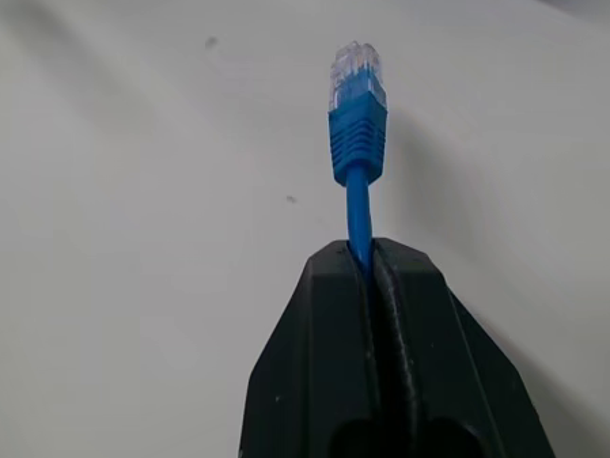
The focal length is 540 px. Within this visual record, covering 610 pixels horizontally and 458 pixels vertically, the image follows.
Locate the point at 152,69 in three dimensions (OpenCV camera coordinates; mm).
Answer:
(-59, -62, 206)

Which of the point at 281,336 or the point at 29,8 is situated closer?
the point at 281,336

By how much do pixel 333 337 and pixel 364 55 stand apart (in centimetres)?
8.4

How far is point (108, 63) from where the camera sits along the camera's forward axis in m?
0.216

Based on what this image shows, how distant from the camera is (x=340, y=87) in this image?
0.399 feet

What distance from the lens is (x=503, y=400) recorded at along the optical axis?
62mm

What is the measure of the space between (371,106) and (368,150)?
0.011 meters

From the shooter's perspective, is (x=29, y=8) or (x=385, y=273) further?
(x=29, y=8)

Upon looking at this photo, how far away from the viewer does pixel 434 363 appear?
0.063 meters

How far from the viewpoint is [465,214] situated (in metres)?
0.140

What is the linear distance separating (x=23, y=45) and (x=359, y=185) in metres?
0.203

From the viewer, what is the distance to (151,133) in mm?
191

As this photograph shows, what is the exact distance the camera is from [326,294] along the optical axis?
0.072 meters

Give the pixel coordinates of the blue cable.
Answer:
[357, 139]

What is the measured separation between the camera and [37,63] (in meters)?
0.228

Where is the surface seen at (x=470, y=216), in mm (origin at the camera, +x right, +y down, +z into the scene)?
(43, -3, 139)

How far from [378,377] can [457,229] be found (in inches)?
3.23
